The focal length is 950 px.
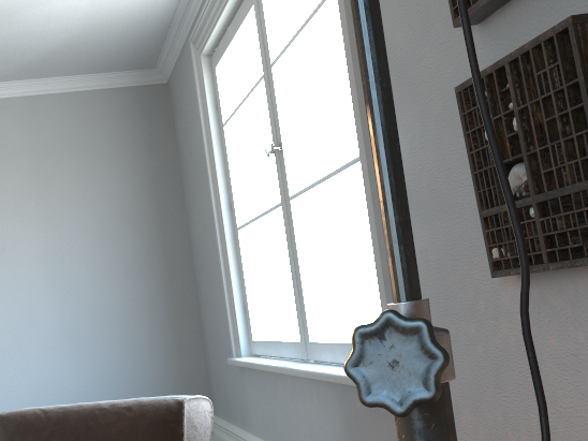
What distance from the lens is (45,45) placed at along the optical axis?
5.62 m

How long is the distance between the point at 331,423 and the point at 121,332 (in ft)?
9.94

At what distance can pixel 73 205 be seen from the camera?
20.8 feet

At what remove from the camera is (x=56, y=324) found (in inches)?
245

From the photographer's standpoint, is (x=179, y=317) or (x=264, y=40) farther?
(x=179, y=317)

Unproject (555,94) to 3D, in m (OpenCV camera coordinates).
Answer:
(0.45, -0.22, 1.72)

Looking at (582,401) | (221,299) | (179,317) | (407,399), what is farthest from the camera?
(179,317)

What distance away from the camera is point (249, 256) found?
5.15 m

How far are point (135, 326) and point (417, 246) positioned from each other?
13.4ft

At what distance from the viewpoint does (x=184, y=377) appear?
6.38 metres

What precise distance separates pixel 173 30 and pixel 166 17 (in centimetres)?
21

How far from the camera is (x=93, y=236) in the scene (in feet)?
20.8

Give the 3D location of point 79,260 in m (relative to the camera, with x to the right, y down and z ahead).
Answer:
(-1.44, 0.27, 6.31)

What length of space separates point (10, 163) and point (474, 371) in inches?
183

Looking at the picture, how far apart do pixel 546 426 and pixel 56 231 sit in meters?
6.04

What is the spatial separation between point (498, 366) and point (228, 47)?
2.95 metres

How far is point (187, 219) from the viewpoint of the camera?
647cm

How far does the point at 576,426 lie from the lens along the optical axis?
6.20ft

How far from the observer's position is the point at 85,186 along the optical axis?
637 centimetres

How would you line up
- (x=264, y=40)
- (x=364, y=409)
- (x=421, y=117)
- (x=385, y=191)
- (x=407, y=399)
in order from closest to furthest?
(x=407, y=399) < (x=385, y=191) < (x=421, y=117) < (x=364, y=409) < (x=264, y=40)

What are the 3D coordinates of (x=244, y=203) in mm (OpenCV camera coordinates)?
(-272, -92, 5172)

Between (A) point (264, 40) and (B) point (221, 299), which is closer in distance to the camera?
(A) point (264, 40)

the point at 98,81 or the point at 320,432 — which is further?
the point at 98,81
